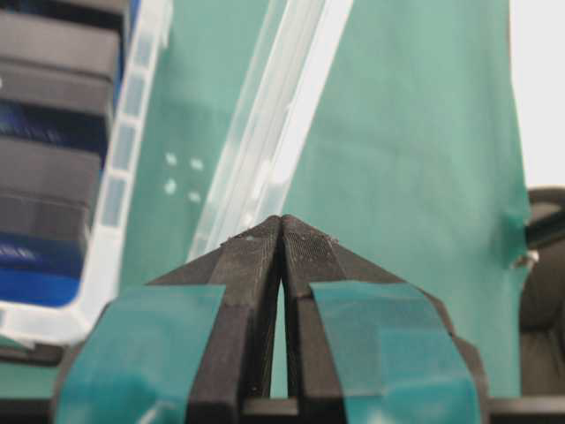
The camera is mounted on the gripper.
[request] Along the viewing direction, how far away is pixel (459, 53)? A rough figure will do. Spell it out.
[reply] sixty centimetres
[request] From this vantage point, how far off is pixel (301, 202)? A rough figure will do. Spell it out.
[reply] forty-nine centimetres
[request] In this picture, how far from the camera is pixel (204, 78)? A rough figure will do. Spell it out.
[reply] fifty centimetres
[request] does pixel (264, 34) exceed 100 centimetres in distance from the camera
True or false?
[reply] false
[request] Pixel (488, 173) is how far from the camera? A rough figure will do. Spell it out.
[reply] fifty-six centimetres
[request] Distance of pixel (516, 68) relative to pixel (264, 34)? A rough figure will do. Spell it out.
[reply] twenty-nine centimetres
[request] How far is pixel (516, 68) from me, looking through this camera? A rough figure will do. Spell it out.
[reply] sixty-two centimetres
